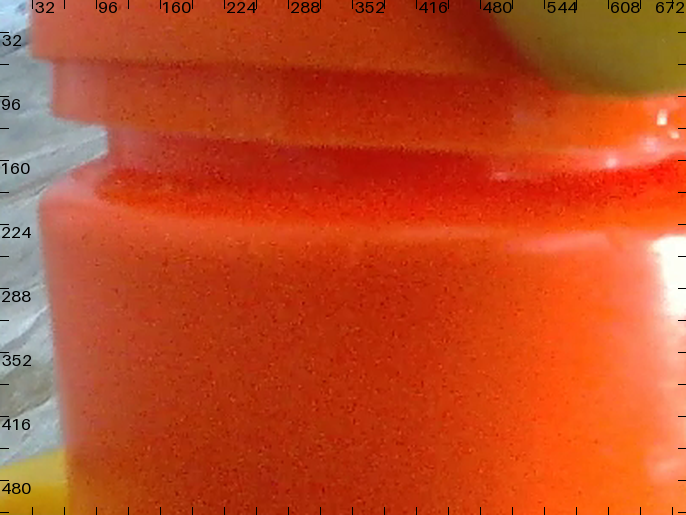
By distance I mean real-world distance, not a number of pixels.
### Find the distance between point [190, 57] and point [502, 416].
32mm

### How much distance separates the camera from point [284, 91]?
45mm

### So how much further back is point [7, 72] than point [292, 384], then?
452mm

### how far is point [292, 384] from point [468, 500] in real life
15mm

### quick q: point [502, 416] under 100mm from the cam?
yep

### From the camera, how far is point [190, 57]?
44mm

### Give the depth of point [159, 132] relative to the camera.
50mm

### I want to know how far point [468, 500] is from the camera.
47mm

